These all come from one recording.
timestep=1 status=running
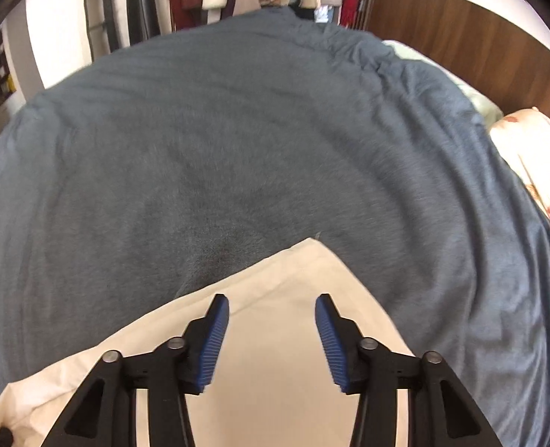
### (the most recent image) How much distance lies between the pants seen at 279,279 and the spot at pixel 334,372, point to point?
0.085m

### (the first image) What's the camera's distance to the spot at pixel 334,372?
0.072m

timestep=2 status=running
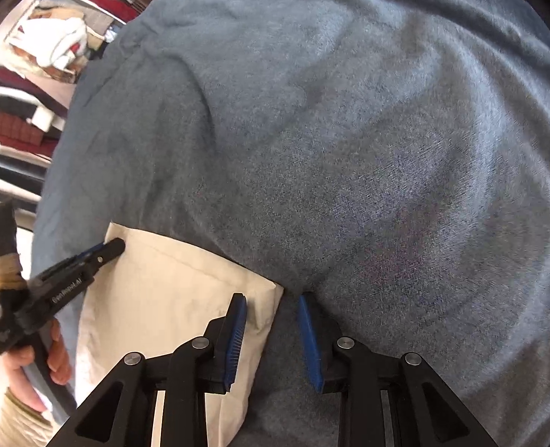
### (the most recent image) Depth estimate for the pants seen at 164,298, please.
0.124m

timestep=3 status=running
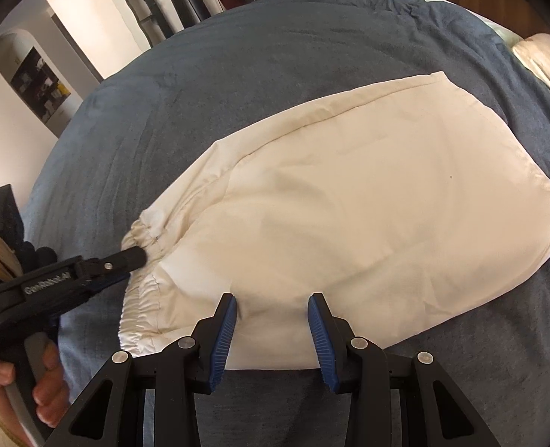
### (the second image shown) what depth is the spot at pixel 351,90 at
0.096m

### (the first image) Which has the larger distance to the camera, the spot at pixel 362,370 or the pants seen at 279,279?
the pants seen at 279,279

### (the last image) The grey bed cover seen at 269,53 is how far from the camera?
0.313m

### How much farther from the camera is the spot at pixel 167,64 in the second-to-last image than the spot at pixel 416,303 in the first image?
0.046m

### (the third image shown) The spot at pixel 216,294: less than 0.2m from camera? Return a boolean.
true

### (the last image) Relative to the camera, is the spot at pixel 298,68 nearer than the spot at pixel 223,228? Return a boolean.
false

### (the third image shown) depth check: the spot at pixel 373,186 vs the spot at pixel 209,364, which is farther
the spot at pixel 373,186

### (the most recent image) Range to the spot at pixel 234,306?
0.116m

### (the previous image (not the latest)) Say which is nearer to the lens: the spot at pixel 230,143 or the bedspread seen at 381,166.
the bedspread seen at 381,166

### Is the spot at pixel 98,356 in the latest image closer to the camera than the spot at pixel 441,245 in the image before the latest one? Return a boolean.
false

